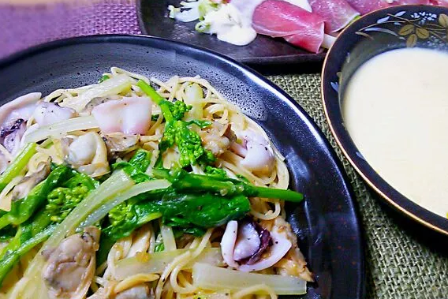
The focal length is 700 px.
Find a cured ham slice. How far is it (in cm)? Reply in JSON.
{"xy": [289, 24], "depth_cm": 47.9}
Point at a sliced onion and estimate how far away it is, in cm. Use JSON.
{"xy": [244, 280], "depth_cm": 35.6}
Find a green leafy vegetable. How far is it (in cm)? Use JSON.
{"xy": [223, 186], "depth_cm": 36.1}
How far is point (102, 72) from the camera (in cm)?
41.5
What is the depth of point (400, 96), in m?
0.40
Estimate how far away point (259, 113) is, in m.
0.41
